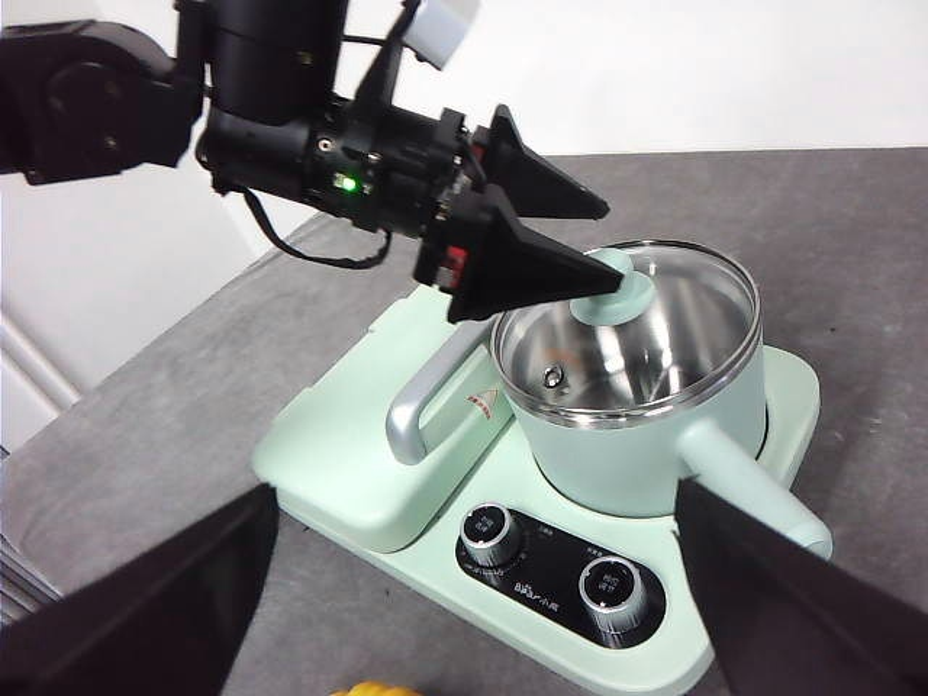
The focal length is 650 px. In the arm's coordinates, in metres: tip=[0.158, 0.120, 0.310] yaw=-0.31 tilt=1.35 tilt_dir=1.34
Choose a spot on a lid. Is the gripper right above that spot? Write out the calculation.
Lid: at (587, 384)
Where the gripper would land: below the picture
Gap right in the picture ≈ 0.013 m
Gap up in the picture ≈ 0.206 m
Picture right, in the arm's axes = (cos(yaw), sin(yaw)) = (cos(-0.31), sin(-0.31)) = (0.952, -0.305)
Picture up, in the arm's axes = (-sin(yaw), cos(yaw)) = (0.305, 0.952)
Move = gap right · picture right + gap up · picture up = 0.013 · (0.952, -0.305) + 0.206 · (0.305, 0.952) = (0.075, 0.192) m
Goal = tip + move = (0.158, 0.120) + (0.075, 0.192) = (0.233, 0.312) m
Length of the move = √(0.075² + 0.192²) = 0.206 m
Lined up (within 0.02 m)? 0.206 ≥ 0.02, so no
